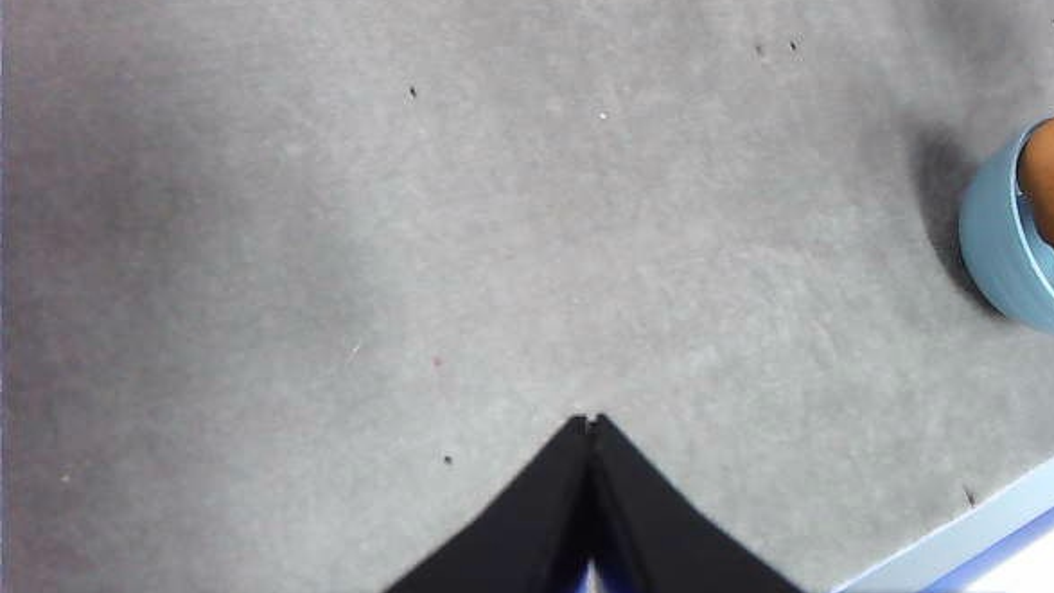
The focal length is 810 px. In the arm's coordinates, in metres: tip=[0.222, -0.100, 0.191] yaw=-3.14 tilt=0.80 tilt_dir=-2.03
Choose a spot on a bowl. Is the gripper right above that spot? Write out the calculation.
Bowl: pixel (1002, 230)
Spot straight below the gripper: (370, 531)
Error right in the picture ≈ 0.294 m
Error up in the picture ≈ 0.146 m
Picture right, in the arm's axes = (cos(yaw), sin(yaw)) = (cos(-3.14), sin(-3.14)) = (-1.000, -0.002)
Picture up, in the arm's axes = (-sin(yaw), cos(yaw)) = (0.002, -1.000)
Move = error right · picture right + error up · picture up = 0.294 · (-1.000, -0.002) + 0.146 · (0.002, -1.000) = (-0.294, -0.147) m
Target = tip + move = (0.222, -0.100) + (-0.294, -0.147) = (-0.072, -0.247) m
Distance to move = √((-0.294)² + (-0.147)²) = 0.329 m
Lined up (within 0.02 m)? 0.329 ≥ 0.02, so no
